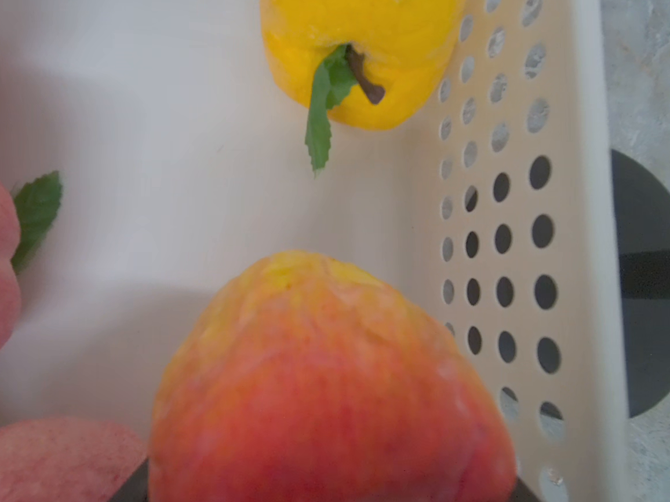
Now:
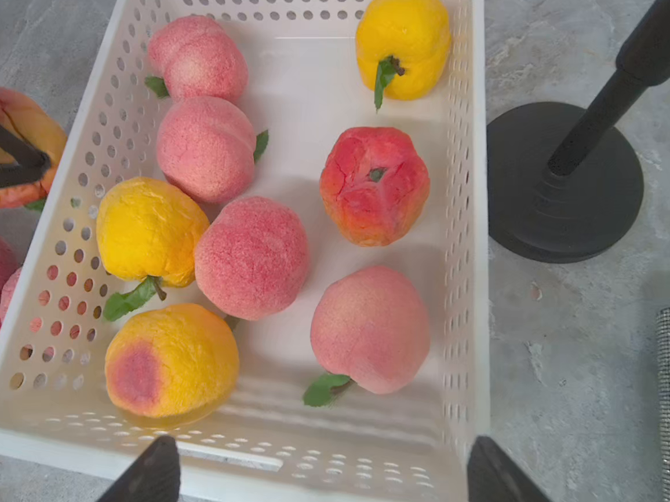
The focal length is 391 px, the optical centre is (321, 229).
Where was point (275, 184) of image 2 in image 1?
[82, 308]
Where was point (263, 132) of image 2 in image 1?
[45, 181]
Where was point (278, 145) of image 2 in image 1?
[87, 207]
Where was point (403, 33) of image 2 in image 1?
[391, 3]
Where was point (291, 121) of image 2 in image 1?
[112, 147]
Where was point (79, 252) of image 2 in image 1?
out of view
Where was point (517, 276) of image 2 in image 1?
hidden
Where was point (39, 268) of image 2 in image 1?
out of view
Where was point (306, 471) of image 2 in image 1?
out of view
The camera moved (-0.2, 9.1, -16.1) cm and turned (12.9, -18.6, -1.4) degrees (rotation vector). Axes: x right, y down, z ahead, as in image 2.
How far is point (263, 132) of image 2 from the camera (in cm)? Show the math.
Match in image 1: (45, 181)
Lens distortion: small, but non-square pixels can throw off triangulation
Estimated depth ~ 32.9 cm
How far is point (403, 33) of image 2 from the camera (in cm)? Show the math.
Match in image 1: (391, 3)
Lens distortion: small, but non-square pixels can throw off triangulation
Estimated depth ~ 26.5 cm
